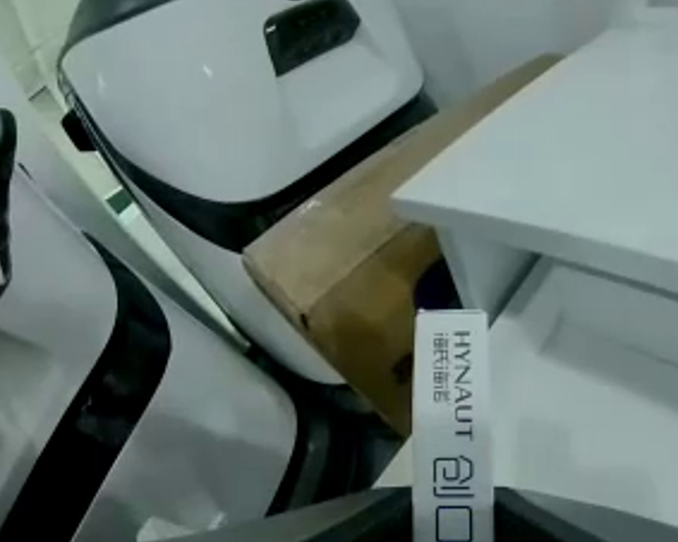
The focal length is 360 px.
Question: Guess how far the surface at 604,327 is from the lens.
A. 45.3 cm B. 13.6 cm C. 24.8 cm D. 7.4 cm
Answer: C

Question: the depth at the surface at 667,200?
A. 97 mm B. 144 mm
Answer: A

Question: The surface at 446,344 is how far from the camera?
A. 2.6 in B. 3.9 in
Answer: B

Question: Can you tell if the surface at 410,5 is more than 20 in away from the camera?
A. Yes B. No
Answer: A

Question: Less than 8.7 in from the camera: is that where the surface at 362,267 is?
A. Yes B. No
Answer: B

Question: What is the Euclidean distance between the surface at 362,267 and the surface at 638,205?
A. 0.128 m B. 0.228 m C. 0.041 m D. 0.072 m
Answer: B

